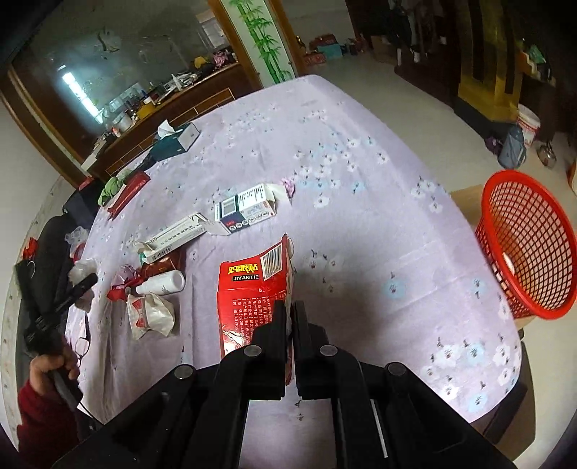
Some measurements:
distance the torn red packet at (254, 288) to the spot at pixel (433, 318): 166 mm
the spot at pixel (231, 236) to the torn red packet at (254, 288) depth separation: 168 mm
distance from camera to the spot at pixel (263, 189): 281 mm
distant one of the spot at pixel (147, 95), the spot at pixel (433, 318): The spot at pixel (147, 95)
the spot at pixel (335, 77) camera depth: 2266 mm
depth of the spot at pixel (274, 430): 159 mm
